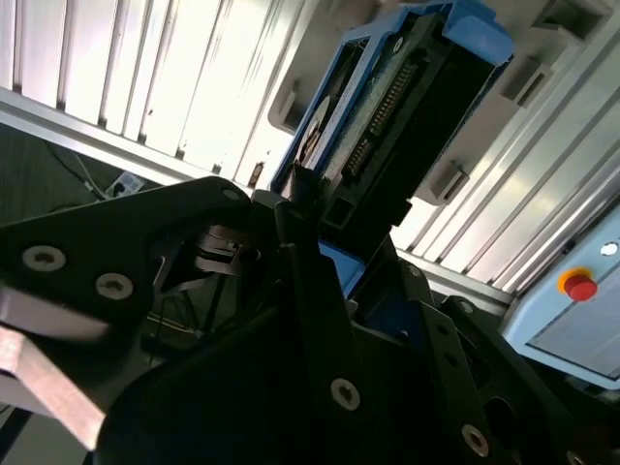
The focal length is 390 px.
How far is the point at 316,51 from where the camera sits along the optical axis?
0.336 meters

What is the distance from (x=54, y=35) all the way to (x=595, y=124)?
517mm

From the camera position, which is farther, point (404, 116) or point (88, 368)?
point (404, 116)

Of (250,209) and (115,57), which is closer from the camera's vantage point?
(250,209)

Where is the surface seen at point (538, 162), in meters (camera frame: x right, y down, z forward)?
(0.239, -0.071, 0.396)

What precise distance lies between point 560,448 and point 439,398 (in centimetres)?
3.0

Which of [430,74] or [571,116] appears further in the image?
[571,116]

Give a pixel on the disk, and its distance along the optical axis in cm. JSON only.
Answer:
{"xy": [407, 108], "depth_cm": 10.7}

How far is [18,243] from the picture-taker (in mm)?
66

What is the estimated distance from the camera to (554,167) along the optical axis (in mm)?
399

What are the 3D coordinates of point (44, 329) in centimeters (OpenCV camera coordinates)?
(-4.4, 1.6, 6.3)

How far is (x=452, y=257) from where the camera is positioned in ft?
1.514

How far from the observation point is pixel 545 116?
372 mm

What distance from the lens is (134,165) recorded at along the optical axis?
1.319 ft

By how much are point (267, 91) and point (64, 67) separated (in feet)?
0.628

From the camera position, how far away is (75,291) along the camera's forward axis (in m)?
0.063

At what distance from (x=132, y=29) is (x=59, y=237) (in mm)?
341

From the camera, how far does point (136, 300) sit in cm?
6.7
